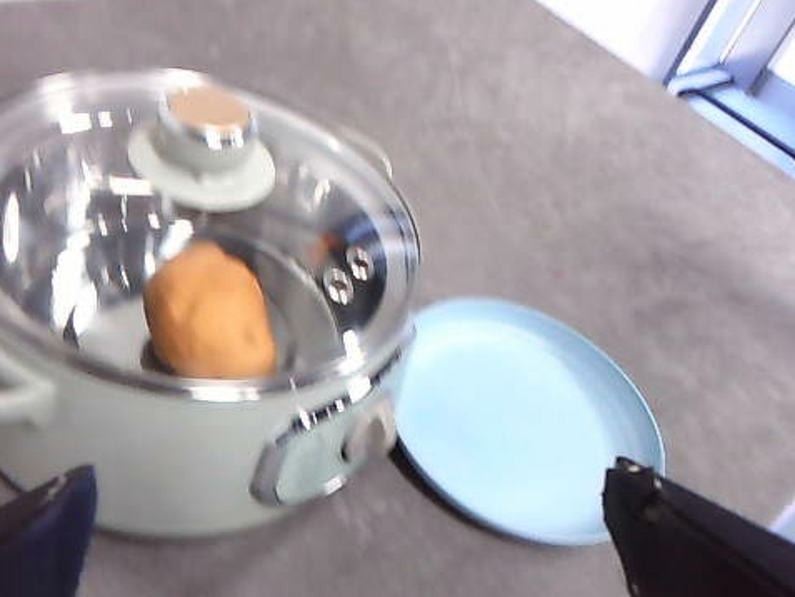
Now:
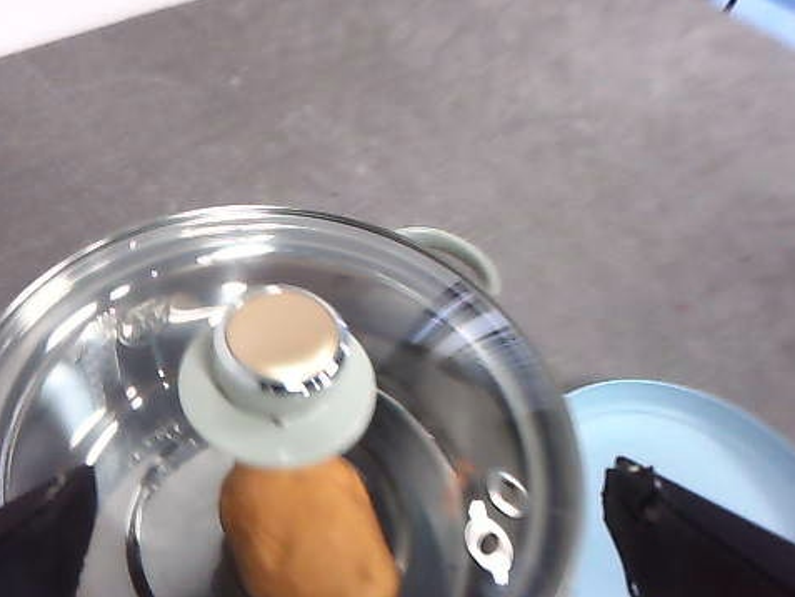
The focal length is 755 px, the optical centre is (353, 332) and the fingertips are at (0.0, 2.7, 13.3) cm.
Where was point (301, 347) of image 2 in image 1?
[222, 119]
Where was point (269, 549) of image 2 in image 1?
[179, 308]
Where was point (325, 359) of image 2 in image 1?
[237, 128]
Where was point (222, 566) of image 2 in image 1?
[139, 359]
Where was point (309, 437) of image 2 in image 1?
[218, 192]
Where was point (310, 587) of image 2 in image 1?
[207, 336]
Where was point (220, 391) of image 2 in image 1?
[160, 153]
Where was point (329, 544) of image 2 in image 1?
[225, 308]
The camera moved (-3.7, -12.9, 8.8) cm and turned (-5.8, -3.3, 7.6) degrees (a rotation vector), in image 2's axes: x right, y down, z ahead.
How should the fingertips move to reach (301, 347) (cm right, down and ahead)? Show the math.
Match in image 1: (222, 119)
Lens distortion: small
Without the rotation = (222, 119) rotated by (5.8, 3.3, -7.6) degrees = (230, 54)
Shift in y = 54 - 347 = -293 px
Pixels from centre = 54 - 332 = -278 px
Depth = (focal length * move down - pixels from centre * move ahead) / shift = (755 * (-12.9) - (-278) * 8.8) / (-293) = (-9739.5 - (-2446.4)) / (-293) = -7293.1 / (-293) = 24.9 cm
Right of the camera = (x - centre x) * depth / focal length = (301 - 353) * 24.9 / 755 = -1.7 cm
Down from the camera = (y - centre y) * depth / focal length = (347 - 332) * 24.9 / 755 = 0.5 cm
From the fingertips = (right, down, depth) - fingertips = (-1.7, 0.5, 24.9) - (0.0, 2.7, 13.3) = (-1.7, -2.2, 11.6) cm
Between the fingers? no
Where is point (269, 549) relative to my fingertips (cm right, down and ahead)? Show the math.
Match in image 1: (179, 308)
Lens distortion: small
Without the rotation = (179, 308) rotated by (5.8, 3.3, -7.6) degrees = (216, 252)
Shift in y = 252 - 549 = -297 px
Pixels from centre = 252 - 332 = -80 px
Depth = (focal length * move down - pixels from centre * move ahead) / shift = (755 * (-12.9) - (-80) * 8.8) / (-297) = (-9739.5 - (-704)) / (-297) = -9035.5 / (-297) = 30.4 cm
Right of the camera = (x - centre x) * depth / focal length = (269 - 353) * 30.4 / 755 = -3.4 cm
Down from the camera = (y - centre y) * depth / focal length = (549 - 332) * 30.4 / 755 = 8.7 cm
From the fingertips = (right, down, depth) - fingertips = (-3.4, 8.7, 30.4) - (0.0, 2.7, 13.3) = (-3.4, 6.0, 17.1) cm
Between the fingers? no
